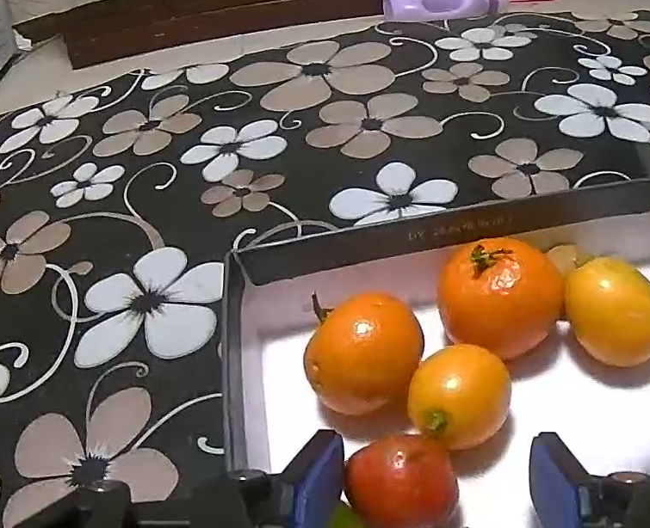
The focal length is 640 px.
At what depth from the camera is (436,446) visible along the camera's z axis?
0.169 metres

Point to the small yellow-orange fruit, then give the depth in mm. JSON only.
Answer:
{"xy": [614, 313], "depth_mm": 189}

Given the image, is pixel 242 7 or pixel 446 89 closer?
pixel 446 89

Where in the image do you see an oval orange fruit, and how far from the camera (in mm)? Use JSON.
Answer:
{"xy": [458, 397], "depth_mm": 176}

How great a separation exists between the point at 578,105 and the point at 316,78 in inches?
6.54

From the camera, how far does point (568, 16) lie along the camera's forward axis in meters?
0.456

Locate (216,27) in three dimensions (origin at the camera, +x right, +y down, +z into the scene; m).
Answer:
(-0.311, -0.638, 1.658)

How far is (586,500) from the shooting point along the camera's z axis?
101 mm

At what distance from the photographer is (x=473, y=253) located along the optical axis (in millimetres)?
201

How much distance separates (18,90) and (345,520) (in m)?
1.862

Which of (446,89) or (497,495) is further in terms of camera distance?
(446,89)

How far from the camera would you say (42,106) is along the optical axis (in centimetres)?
43.9

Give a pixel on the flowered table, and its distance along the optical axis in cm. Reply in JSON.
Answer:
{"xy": [8, 237], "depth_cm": 32.5}

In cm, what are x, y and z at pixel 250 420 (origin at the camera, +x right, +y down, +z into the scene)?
(-2.4, 4.7, 19.1)

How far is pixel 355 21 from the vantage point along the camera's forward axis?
1.647m

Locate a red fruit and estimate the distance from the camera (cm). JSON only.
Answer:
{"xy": [400, 488], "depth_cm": 15.9}

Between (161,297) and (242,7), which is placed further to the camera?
(242,7)

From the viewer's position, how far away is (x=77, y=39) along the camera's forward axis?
1.657 meters

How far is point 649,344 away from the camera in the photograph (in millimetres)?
189

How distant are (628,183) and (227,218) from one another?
0.182 m

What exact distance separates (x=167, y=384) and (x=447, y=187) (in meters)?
0.158

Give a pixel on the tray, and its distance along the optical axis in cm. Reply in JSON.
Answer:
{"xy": [301, 275], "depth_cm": 22.7}
